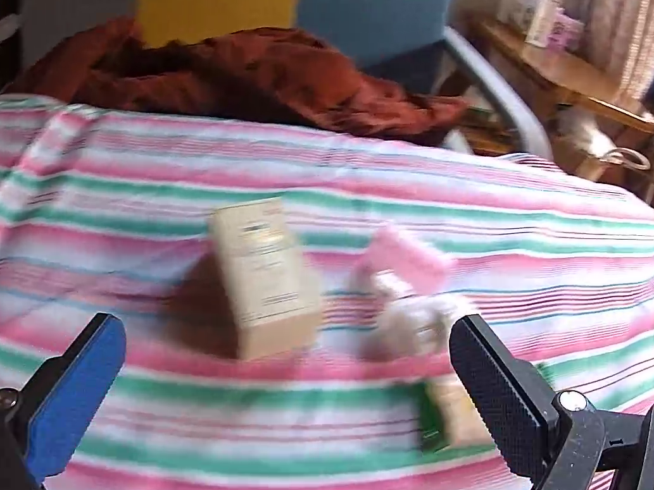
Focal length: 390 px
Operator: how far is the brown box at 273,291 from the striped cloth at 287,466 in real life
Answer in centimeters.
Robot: Approx. 10.7 centimeters
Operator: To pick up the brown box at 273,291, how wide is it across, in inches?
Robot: Approx. 2.1 inches
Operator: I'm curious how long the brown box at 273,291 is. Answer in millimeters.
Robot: Approx. 103 millimeters
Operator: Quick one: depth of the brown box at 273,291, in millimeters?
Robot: Approx. 224 millimeters
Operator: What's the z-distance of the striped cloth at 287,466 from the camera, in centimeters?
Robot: Approx. 18.9 centimeters
